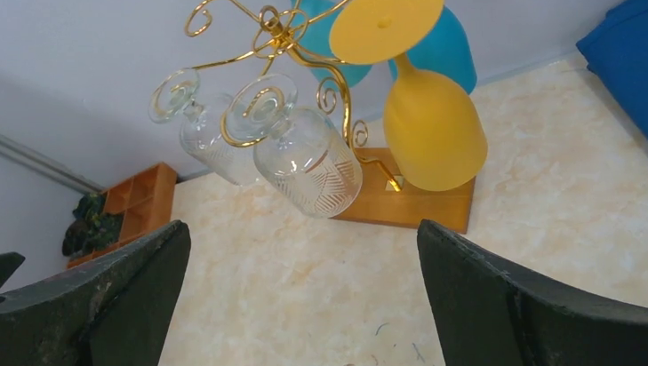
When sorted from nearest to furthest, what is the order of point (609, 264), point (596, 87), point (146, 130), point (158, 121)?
point (158, 121)
point (609, 264)
point (596, 87)
point (146, 130)

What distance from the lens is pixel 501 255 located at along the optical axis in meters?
0.47

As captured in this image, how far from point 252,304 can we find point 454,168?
0.41 meters

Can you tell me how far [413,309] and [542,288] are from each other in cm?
42.8

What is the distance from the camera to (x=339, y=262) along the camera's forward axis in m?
0.57

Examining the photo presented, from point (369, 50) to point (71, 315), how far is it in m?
0.21

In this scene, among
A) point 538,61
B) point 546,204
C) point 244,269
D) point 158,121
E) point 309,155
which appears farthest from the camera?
point 244,269

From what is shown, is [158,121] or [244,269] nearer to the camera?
[158,121]

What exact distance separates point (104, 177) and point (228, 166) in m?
0.69

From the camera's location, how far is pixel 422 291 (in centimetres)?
49.2

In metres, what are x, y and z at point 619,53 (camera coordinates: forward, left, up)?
(0.460, -0.352, 0.154)

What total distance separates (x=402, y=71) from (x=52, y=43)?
1.923ft

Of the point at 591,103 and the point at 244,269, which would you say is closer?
the point at 591,103

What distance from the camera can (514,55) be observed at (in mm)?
569

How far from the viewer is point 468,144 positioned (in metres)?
0.32

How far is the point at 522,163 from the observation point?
50.8cm

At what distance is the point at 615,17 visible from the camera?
18.63 inches

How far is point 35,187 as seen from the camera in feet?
2.72

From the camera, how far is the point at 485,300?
3.73 inches

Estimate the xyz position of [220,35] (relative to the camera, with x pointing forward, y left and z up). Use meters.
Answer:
(0.569, 0.157, 0.222)

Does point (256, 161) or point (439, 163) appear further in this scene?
point (439, 163)

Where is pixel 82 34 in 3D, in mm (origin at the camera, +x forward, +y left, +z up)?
(568, 370, 228)

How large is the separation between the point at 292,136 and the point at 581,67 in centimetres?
47.3
